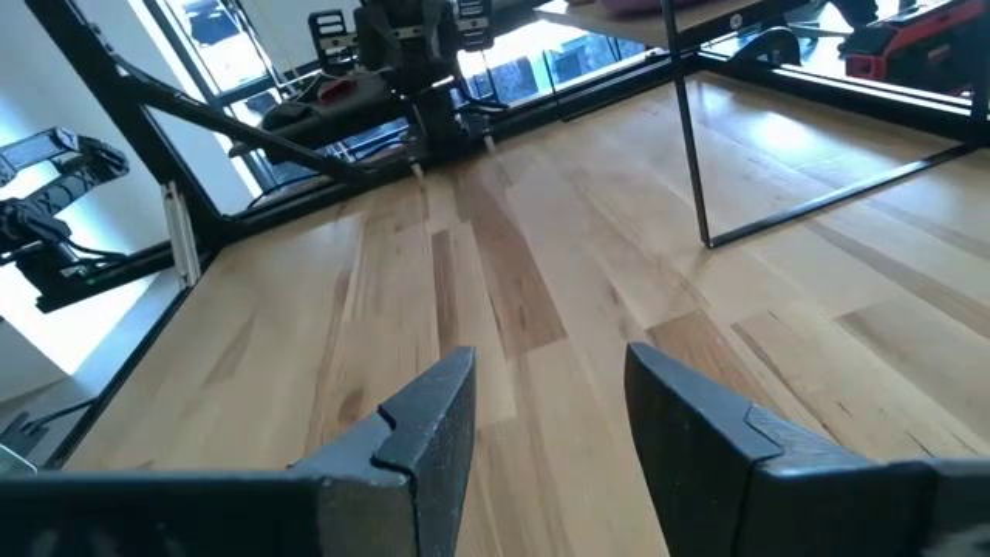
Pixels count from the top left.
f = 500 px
For a straight-on approach to the black post at [678, 85], shift the end effector 0.09 m to the right and 0.06 m up.
The gripper's remaining advance to be level with the black post at [678, 85] is 0.23 m.
